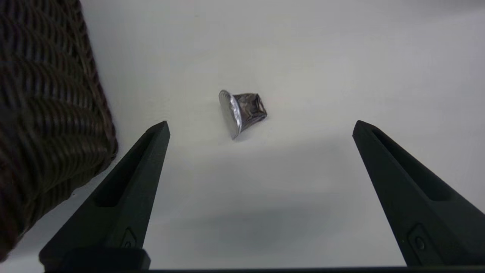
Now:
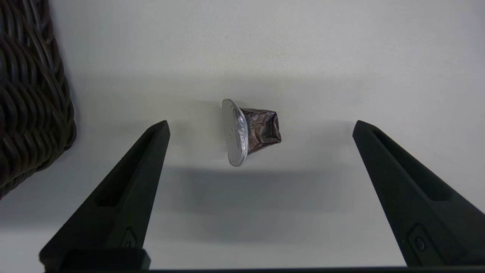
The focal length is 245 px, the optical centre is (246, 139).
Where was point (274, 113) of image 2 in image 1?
[256, 94]
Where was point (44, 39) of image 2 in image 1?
[94, 83]
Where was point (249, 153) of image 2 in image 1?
[243, 126]
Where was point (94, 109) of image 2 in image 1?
[129, 127]
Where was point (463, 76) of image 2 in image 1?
[392, 39]
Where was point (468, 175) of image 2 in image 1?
[427, 112]
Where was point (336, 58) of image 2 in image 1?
[294, 50]
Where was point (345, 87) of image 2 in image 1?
[307, 68]
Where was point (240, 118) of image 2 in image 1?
[231, 100]
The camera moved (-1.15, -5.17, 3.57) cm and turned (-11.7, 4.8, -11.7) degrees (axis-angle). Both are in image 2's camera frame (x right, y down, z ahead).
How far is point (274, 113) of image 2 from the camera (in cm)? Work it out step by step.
Match in image 1: (256, 94)
Lens distortion: small
Without the rotation = (256, 94) rotated by (11.7, -4.8, 11.7) degrees = (250, 41)
Disparity in y = 41 - 113 = -72 px
Pixels from centre = 41 - 139 = -98 px
Depth = (focal length * move down - pixels from centre * move ahead) / disparity = (245 * (-5.17) - (-98) * 3.57) / (-72) = (-1266.65 - (-349.86)) / (-72) = -916.79 / (-72) = 12.7 cm
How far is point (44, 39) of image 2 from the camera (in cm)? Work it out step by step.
Match in image 1: (94, 83)
Lens distortion: small
Without the rotation = (94, 83) rotated by (11.7, -4.8, 11.7) degrees = (71, -16)
Disparity in y = -16 - 39 = -55 px
Pixels from centre = -16 - 139 = -155 px
Depth = (focal length * move down - pixels from centre * move ahead) / disparity = (245 * (-5.17) - (-155) * 3.57) / (-55) = (-1266.65 - (-553.35)) / (-55) = -713.3 / (-55) = 13.0 cm
